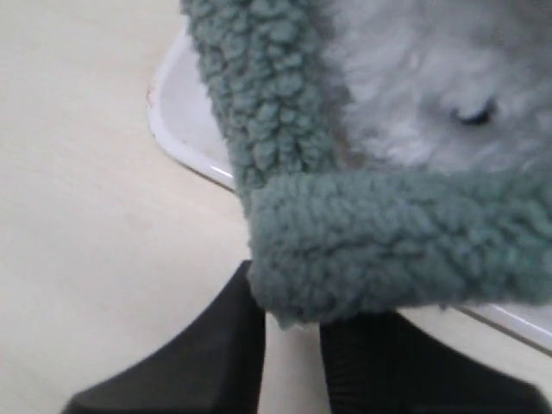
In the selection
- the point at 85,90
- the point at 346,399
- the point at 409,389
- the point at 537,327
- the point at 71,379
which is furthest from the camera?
the point at 85,90

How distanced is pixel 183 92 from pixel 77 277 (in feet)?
0.31

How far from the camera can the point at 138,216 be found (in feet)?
0.60

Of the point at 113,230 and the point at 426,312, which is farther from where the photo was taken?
the point at 113,230

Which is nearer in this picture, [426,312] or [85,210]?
[426,312]

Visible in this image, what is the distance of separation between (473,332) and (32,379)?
0.17 meters

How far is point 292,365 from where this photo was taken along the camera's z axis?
0.15 metres

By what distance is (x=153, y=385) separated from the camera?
5.9 cm

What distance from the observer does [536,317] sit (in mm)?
140

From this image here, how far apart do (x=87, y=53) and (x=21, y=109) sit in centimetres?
4.3

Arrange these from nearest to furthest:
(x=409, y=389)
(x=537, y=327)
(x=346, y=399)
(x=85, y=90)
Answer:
(x=409, y=389) < (x=346, y=399) < (x=537, y=327) < (x=85, y=90)

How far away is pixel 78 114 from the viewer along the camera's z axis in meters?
0.21

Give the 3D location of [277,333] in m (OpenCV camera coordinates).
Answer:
(0.001, 0.053, 0.158)

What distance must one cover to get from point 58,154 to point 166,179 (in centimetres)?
5.8

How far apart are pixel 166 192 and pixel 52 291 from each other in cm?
6.4

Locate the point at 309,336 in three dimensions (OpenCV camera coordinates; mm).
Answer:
(12, 53, 156)

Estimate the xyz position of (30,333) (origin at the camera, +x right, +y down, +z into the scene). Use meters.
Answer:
(-0.103, 0.060, 0.180)

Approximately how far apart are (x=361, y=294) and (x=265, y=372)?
0.303 feet

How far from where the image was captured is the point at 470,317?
14.6cm

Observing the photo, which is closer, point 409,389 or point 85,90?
point 409,389

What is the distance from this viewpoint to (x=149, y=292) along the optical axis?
0.17 m

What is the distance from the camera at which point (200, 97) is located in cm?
19.3

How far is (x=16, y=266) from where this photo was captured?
19.1cm
